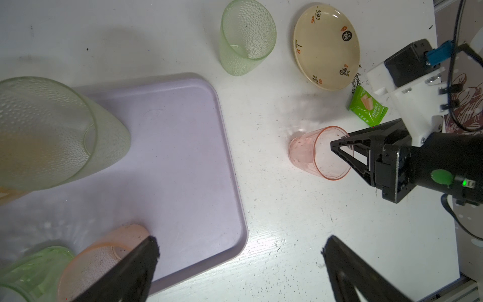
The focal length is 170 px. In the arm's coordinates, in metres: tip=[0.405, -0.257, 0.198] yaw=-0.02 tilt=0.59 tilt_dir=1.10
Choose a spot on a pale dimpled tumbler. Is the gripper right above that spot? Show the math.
Pale dimpled tumbler: at (249, 24)
Going straight down, the gripper lands at: (206, 188)
Offset right in the picture ≈ 0.054 m
Offset up in the picture ≈ 0.226 m
Picture right, in the arm's axes = (cos(yaw), sin(yaw)) = (cos(-0.02), sin(-0.02)) = (1.000, -0.020)
Picture up, in the arm's axes = (-sin(yaw), cos(yaw)) = (0.020, 1.000)
Move = offset right × picture right + offset up × picture up = 0.054 × (1.000, -0.020) + 0.226 × (0.020, 1.000) = (0.059, 0.225) m
New position = tip + move = (0.405, -0.257) + (0.059, 0.225) = (0.464, -0.032) m
Length of the move = √(0.059² + 0.225²) = 0.233 m
Lined up (within 0.02 m)? 0.233 ≥ 0.02, so no
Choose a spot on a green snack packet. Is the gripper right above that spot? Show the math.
Green snack packet: at (366, 107)
Going straight down, the gripper lands at: (206, 188)
Offset right in the picture ≈ 0.313 m
Offset up in the picture ≈ 0.138 m
Picture right, in the arm's axes = (cos(yaw), sin(yaw)) = (cos(-0.02), sin(-0.02)) = (1.000, -0.020)
Picture up, in the arm's axes = (-sin(yaw), cos(yaw)) = (0.020, 1.000)
Move = offset right × picture right + offset up × picture up = 0.313 × (1.000, -0.020) + 0.138 × (0.020, 1.000) = (0.316, 0.132) m
New position = tip + move = (0.405, -0.257) + (0.316, 0.132) = (0.721, -0.125) m
Length of the move = √(0.316² + 0.132²) = 0.342 m
Lined up (within 0.02 m)? 0.342 ≥ 0.02, so no
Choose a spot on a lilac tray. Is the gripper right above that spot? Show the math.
Lilac tray: at (170, 188)
Going straight down, the gripper lands at: (206, 188)
Offset right in the picture ≈ -0.053 m
Offset up in the picture ≈ 0.003 m
Picture right, in the arm's axes = (cos(yaw), sin(yaw)) = (cos(-0.02), sin(-0.02)) = (1.000, -0.020)
Picture up, in the arm's axes = (-sin(yaw), cos(yaw)) = (0.020, 1.000)
Move = offset right × picture right + offset up × picture up = -0.053 × (1.000, -0.020) + 0.003 × (0.020, 1.000) = (-0.053, 0.004) m
New position = tip + move = (0.405, -0.257) + (-0.053, 0.004) = (0.352, -0.253) m
Length of the move = √((-0.053)² + 0.004²) = 0.053 m
Lined up (within 0.02 m)? 0.053 ≥ 0.02, so no
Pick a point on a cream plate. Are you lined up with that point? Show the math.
Cream plate: at (326, 41)
Going straight down, the gripper lands at: (206, 188)
Offset right in the picture ≈ 0.230 m
Offset up in the picture ≈ 0.259 m
Picture right, in the arm's axes = (cos(yaw), sin(yaw)) = (cos(-0.02), sin(-0.02)) = (1.000, -0.020)
Picture up, in the arm's axes = (-sin(yaw), cos(yaw)) = (0.020, 1.000)
Move = offset right × picture right + offset up × picture up = 0.230 × (1.000, -0.020) + 0.259 × (0.020, 1.000) = (0.235, 0.254) m
New position = tip + move = (0.405, -0.257) + (0.235, 0.254) = (0.640, -0.003) m
Length of the move = √(0.235² + 0.254²) = 0.346 m
Lined up (within 0.02 m)? 0.346 ≥ 0.02, so no
